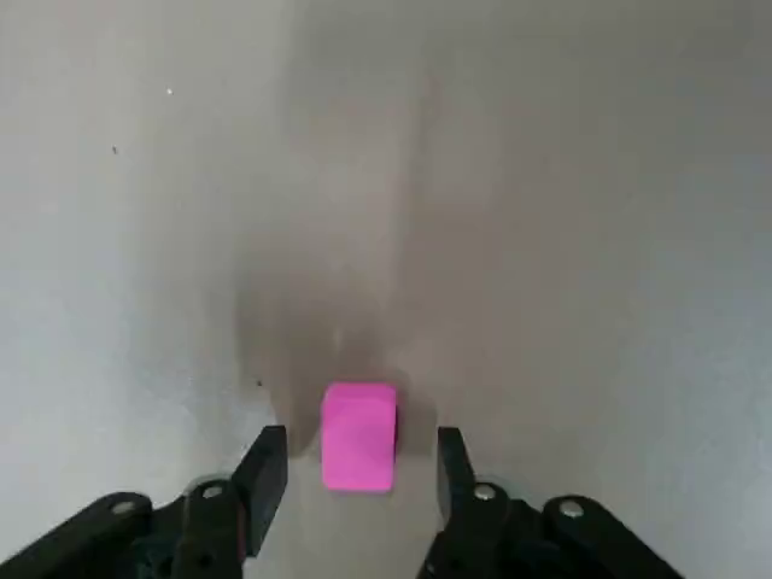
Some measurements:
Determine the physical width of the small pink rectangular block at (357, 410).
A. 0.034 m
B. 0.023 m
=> B
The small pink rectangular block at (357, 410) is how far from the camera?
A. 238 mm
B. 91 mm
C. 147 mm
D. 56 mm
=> C
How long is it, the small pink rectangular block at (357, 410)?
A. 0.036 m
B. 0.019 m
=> A
